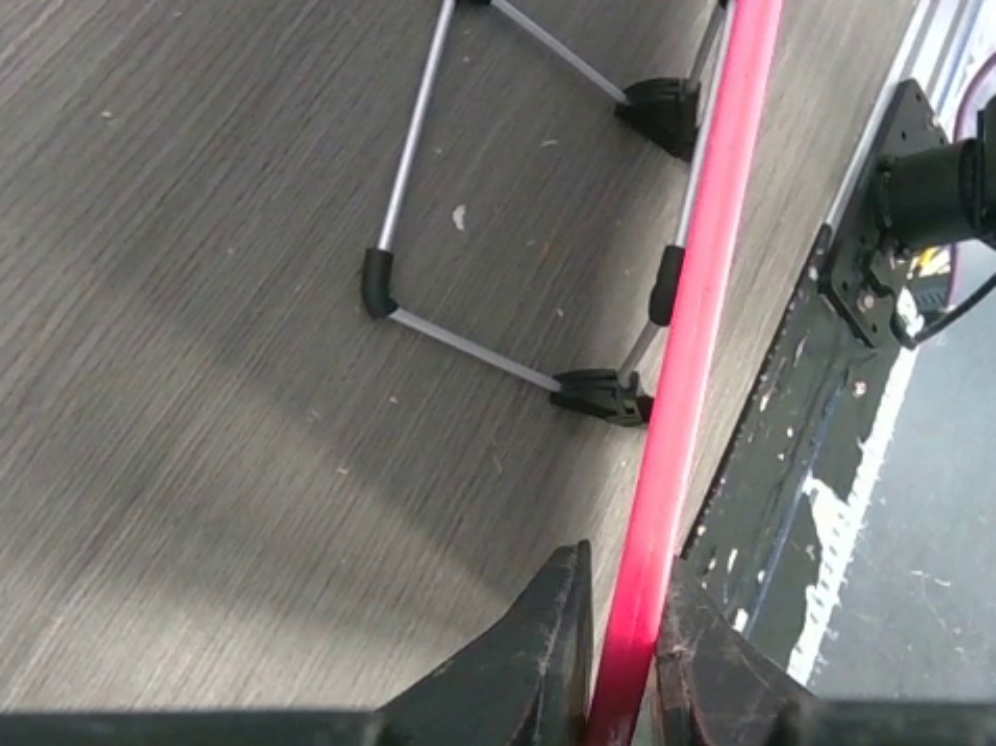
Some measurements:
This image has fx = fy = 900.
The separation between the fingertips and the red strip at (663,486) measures 3.7 cm.
